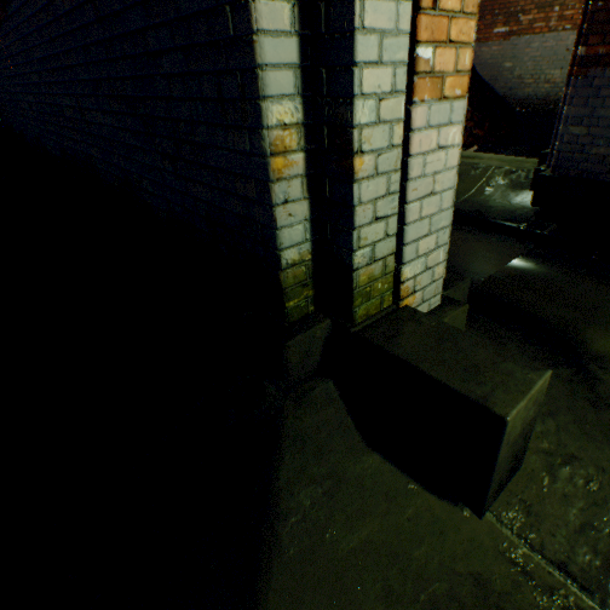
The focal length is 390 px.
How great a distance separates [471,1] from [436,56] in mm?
261

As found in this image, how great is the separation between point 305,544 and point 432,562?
1.51 feet

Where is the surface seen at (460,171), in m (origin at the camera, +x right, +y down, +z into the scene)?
(2.35, -2.02, 5.62)

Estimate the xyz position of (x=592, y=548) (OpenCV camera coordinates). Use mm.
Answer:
(1073, 905, 1396)

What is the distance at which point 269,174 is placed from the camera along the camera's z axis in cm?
144

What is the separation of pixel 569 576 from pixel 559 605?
0.11 m

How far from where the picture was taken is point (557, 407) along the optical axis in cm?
196

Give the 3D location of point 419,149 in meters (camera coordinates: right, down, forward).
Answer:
(0.46, -0.62, 1.50)

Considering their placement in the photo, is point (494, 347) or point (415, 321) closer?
point (494, 347)

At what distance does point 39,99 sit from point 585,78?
577 centimetres

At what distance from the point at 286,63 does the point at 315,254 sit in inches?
29.1

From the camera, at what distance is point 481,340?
157 centimetres

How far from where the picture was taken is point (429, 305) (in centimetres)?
201

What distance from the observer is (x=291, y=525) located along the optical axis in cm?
141

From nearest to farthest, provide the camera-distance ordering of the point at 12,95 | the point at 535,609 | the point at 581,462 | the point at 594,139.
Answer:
the point at 535,609, the point at 581,462, the point at 594,139, the point at 12,95

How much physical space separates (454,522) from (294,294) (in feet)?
3.65

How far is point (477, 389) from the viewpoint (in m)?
1.34

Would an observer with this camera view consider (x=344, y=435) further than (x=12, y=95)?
No

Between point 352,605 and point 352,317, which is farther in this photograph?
point 352,317

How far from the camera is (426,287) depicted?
1927 millimetres

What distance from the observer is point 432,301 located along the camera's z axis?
202 centimetres

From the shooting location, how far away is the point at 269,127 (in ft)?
4.43

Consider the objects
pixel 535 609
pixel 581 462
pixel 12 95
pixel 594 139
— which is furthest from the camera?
pixel 12 95
